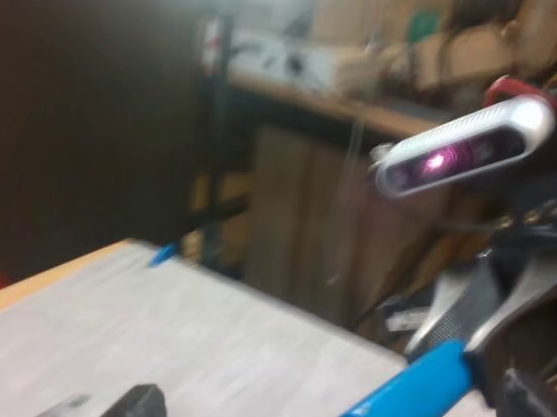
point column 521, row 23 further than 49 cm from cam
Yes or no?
Yes.
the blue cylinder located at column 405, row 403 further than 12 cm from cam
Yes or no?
Yes.
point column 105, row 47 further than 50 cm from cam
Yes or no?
Yes.
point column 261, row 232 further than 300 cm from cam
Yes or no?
No.
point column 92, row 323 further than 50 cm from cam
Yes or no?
Yes.
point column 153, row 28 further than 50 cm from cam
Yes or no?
Yes.
